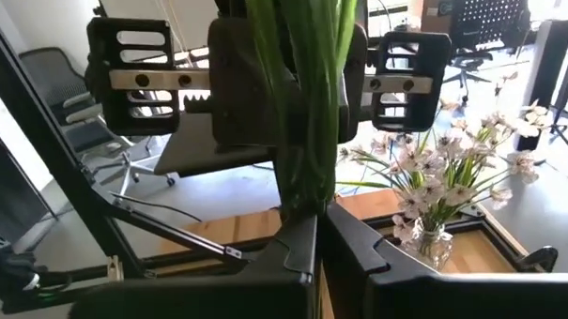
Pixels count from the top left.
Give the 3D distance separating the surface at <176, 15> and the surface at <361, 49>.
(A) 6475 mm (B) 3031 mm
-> B
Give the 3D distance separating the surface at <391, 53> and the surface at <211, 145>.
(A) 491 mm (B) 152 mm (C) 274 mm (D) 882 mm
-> D
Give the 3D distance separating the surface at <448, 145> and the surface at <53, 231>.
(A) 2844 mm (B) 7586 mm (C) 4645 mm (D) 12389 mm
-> A
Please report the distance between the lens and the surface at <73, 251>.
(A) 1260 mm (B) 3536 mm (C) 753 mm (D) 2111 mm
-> D
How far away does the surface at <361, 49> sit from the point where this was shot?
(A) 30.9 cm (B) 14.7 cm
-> B
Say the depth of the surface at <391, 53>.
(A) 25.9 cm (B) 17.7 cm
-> B
